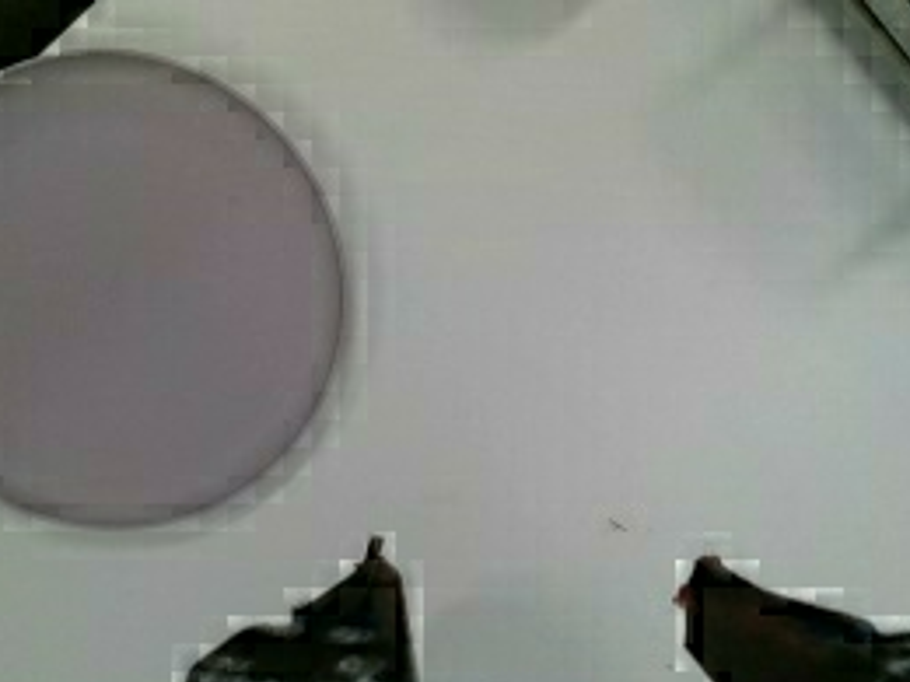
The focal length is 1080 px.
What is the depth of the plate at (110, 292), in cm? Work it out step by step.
True span ~ 23.7 cm
Opposite edges: (108, 50), (108, 522)
Apparent span = 522 - 50 = 472 px
Depth = focal length * true span / apparent span = 1080 * 23.7 / 472 = 54.2 cm
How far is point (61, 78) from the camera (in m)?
0.53
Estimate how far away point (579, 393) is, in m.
0.57
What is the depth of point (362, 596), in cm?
14.6
